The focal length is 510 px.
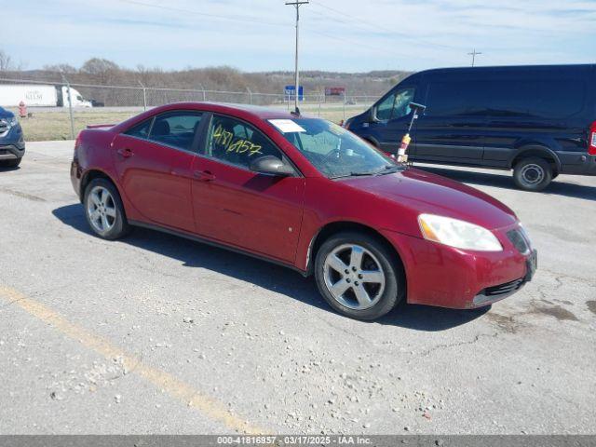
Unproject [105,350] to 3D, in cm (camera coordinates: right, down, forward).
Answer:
(-123, 81, 325)

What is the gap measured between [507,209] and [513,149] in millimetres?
6208

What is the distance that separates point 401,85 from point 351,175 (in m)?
7.45

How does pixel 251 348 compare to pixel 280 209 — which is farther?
pixel 280 209

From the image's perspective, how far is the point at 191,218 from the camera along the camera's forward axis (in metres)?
4.75

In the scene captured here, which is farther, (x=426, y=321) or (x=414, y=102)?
(x=414, y=102)

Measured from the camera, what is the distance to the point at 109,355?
3.20 meters

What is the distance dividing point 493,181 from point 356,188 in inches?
321

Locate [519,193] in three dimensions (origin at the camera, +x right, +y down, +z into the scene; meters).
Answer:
(4.22, -0.58, 9.68)

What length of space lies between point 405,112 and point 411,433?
365 inches

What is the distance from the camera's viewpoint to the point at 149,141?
16.8ft

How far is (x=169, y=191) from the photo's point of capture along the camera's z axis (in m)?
4.86

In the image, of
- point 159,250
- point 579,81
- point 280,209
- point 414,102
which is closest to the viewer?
point 280,209

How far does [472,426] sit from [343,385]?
2.43 ft

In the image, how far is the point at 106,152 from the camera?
539 centimetres

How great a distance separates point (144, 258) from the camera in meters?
5.07

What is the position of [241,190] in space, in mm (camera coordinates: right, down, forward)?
(-481, -282, 4328)

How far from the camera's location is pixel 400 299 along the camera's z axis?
12.5ft

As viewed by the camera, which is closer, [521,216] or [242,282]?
[242,282]

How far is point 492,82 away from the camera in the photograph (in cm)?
988

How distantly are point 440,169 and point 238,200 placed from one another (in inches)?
366

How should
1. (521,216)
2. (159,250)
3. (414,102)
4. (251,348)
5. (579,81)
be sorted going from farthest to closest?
(414,102), (579,81), (521,216), (159,250), (251,348)

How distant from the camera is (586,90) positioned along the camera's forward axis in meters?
9.05
